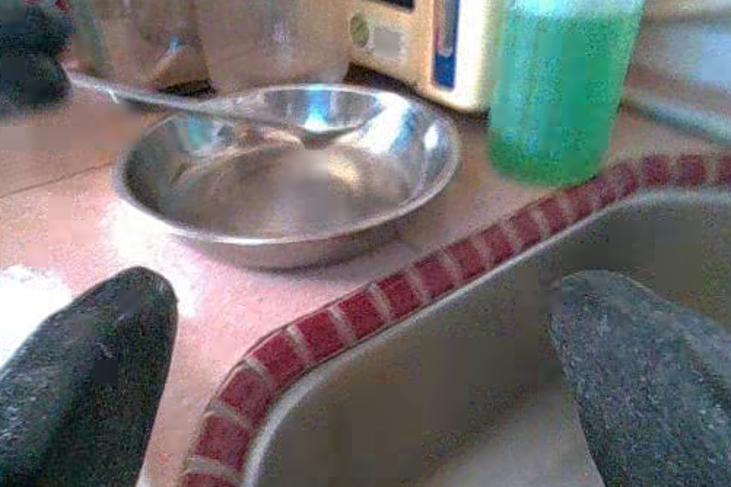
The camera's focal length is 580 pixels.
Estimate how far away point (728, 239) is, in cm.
30.3
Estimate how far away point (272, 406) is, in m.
0.210
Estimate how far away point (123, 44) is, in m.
0.382
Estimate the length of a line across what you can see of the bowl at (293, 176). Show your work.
True size ≈ 15.2 cm
Endpoints: (115, 176), (451, 176)
Size in pixels = 451 - 115 = 336 px
